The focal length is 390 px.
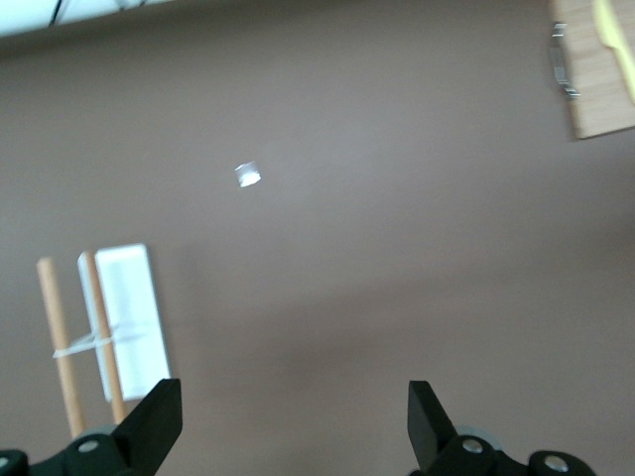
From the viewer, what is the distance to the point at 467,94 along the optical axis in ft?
1.915

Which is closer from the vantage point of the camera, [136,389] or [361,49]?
[361,49]

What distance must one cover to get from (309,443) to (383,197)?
416mm

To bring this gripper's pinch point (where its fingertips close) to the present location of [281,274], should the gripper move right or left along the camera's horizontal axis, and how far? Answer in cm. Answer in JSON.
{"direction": "left", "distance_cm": 5.1}

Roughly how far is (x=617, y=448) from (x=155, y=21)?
3.259ft

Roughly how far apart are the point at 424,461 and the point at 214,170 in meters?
0.544

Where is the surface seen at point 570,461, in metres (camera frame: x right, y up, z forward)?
(0.062, -0.054, 0.094)

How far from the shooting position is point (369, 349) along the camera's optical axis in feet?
2.010

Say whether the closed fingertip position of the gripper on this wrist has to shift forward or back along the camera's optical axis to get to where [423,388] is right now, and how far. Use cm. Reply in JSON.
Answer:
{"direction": "back", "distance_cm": 2.5}

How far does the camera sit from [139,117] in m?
0.590

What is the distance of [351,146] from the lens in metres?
0.590

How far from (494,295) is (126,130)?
0.630 m

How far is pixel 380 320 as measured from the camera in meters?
0.609

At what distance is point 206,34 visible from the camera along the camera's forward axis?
1.902 ft

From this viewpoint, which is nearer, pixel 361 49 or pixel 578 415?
pixel 361 49

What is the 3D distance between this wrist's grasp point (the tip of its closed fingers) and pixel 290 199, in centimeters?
45.3

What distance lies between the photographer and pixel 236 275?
60.6cm

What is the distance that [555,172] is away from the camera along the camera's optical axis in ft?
1.939

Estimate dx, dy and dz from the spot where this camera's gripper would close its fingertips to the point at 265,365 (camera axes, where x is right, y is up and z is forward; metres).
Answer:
(-0.078, -0.135, 0.452)

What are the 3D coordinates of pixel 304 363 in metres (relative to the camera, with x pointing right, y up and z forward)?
(-0.026, -0.194, 0.615)

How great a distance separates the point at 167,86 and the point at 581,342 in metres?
0.766

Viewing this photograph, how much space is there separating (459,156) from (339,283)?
27.0 centimetres

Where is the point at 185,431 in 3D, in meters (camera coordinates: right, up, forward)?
(-0.222, -0.311, 0.625)

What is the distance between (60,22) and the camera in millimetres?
577
